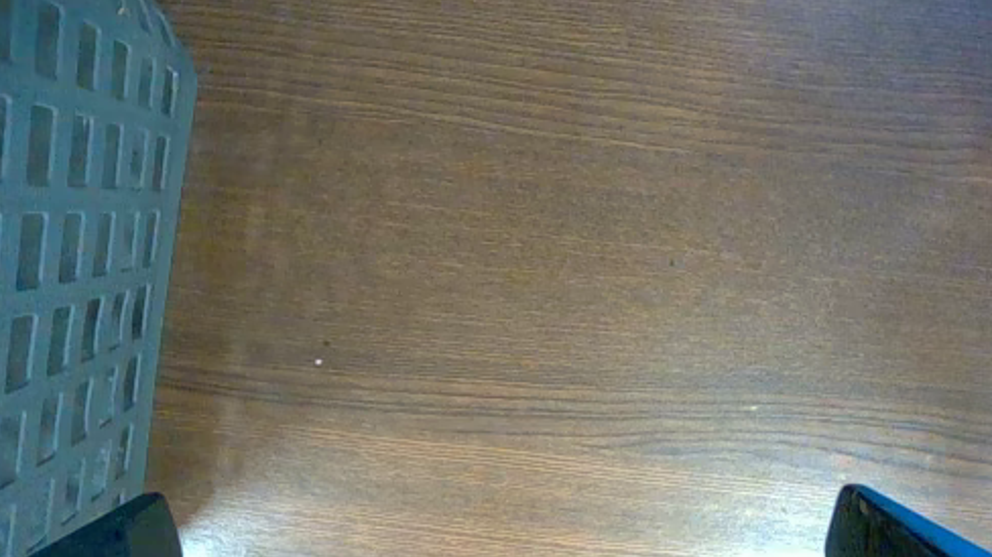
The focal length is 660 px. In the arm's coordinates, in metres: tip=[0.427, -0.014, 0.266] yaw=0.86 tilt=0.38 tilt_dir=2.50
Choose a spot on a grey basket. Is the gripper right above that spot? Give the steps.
Grey basket: pixel (25, 70)
Spot straight below the gripper: (519, 316)
Offset right in the image ≈ -0.162 m
Offset up in the image ≈ 0.096 m
Image right, in the arm's axes = (cos(yaw), sin(yaw)) = (cos(0.86), sin(0.86)) = (0.652, 0.758)
Image up, in the arm's axes = (-sin(yaw), cos(yaw)) = (-0.758, 0.652)
Move = offset right · image right + offset up · image up = -0.162 · (0.652, 0.758) + 0.096 · (-0.758, 0.652) = (-0.178, -0.060) m
New position = tip + move = (0.427, -0.014) + (-0.178, -0.060) = (0.249, -0.074) m
Distance to move = √((-0.178)² + (-0.060)²) = 0.188 m
Lined up (within 0.02 m)? 0.188 ≥ 0.02, so no
